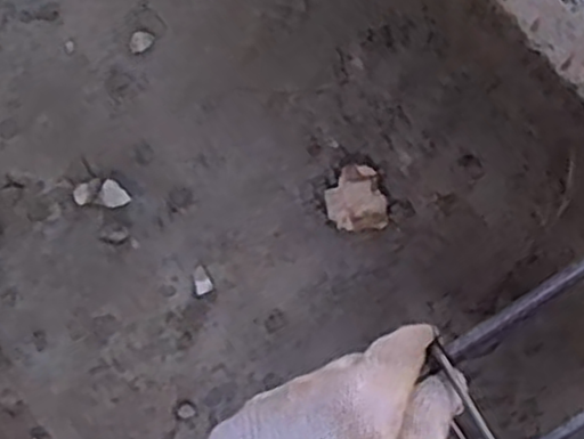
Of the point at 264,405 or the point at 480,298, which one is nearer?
the point at 264,405

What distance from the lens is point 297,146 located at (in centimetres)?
80.1

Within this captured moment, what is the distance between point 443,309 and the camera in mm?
737

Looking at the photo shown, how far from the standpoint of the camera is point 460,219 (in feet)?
2.424

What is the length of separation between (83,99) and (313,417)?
0.576 metres

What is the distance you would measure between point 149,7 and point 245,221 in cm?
24.7

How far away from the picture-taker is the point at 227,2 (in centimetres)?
83.3

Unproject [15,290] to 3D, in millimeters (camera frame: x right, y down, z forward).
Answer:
(-258, 66, 802)

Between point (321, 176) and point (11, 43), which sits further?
point (11, 43)

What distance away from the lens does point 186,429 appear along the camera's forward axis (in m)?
0.752

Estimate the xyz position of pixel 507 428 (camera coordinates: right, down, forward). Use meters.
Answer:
(0.170, 0.165, 0.652)

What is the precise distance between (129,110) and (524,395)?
1.530 feet

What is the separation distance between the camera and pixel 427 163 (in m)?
0.750

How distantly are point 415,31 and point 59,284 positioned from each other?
1.325 feet

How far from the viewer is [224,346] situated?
77.5 centimetres

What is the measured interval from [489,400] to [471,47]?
289 mm

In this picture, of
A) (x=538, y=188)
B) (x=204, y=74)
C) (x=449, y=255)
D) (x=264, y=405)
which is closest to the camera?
(x=264, y=405)

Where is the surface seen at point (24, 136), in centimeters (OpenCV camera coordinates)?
(-26.6, -8.3, 85.2)

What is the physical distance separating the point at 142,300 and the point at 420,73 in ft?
1.087

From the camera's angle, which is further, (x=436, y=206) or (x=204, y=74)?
(x=204, y=74)

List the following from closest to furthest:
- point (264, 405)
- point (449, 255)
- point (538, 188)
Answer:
point (264, 405), point (538, 188), point (449, 255)

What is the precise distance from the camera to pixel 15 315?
79.6cm

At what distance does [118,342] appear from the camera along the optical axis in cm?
78.1
